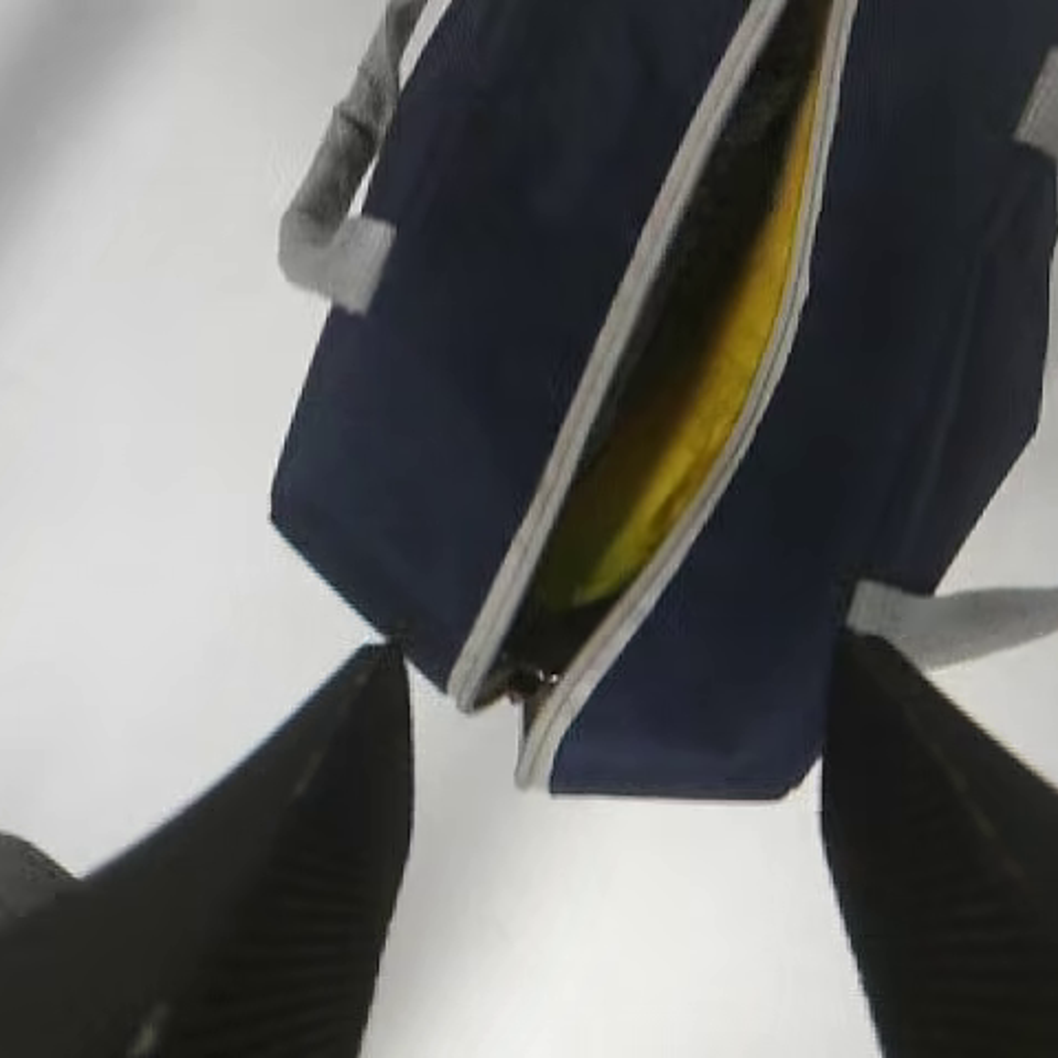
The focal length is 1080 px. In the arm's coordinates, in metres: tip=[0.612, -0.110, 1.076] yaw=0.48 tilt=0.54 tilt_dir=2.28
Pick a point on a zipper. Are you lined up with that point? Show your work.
Zipper: at (754, 31)
Going straight down, the gripper lands at: (671, 660)
Error right in the picture ≈ 0.019 m
Error up in the picture ≈ 0.130 m
Picture right, in the arm's axes = (cos(yaw), sin(yaw)) = (cos(0.48), sin(0.48)) = (0.887, 0.462)
Picture up, in the arm's axes = (-sin(yaw), cos(yaw)) = (-0.462, 0.887)
Move = error right × picture right + error up × picture up = 0.019 × (0.887, 0.462) + 0.130 × (-0.462, 0.887) = (-0.043, 0.124) m
New position = tip + move = (0.612, -0.110) + (-0.043, 0.124) = (0.569, 0.014) m
Length of the move = √((-0.043)² + 0.124²) = 0.131 m
Lined up (within 0.02 m)? 0.131 ≥ 0.02, so no
